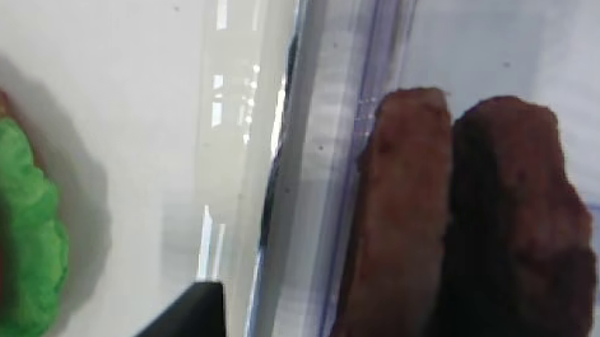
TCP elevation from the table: 7.7 cm.
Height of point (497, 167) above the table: 7.1 cm.
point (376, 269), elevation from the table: 8.9 cm.
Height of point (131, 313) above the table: 0.0 cm.
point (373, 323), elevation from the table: 9.0 cm.
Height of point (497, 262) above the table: 8.2 cm.
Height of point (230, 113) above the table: 0.0 cm.
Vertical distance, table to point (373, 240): 8.7 cm.
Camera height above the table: 19.1 cm.
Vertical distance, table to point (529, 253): 8.9 cm.
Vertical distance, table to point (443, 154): 8.1 cm.
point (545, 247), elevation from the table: 8.9 cm.
